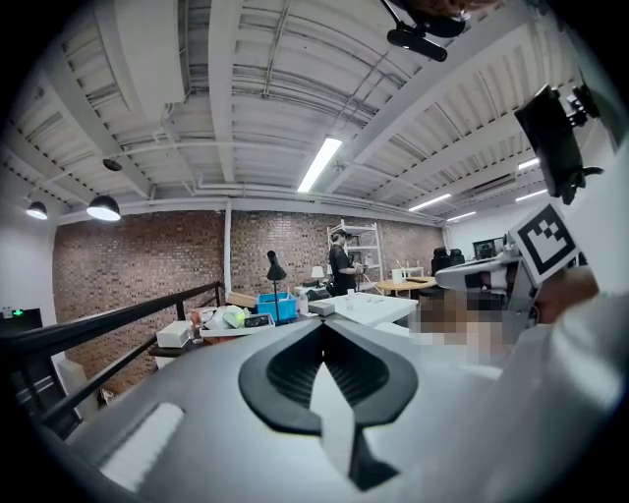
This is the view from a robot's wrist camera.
Measured from the camera, the spot at pixel 365,238 is 3.84 meters away.
The spot at pixel 266,235 is at a depth of 2.89 meters.
In camera coordinates, the spot at pixel 415,256 has a depth of 4.60 meters.
The image puts the spot at pixel 339,286 at a depth of 1.99 meters.
The spot at pixel 378,137 is at a depth of 1.55 meters.
The estimated depth of the spot at pixel 249,182 from the camera is 2.78 meters.
From the look of it, the spot at pixel 422,124 is 1.57 meters from the camera.
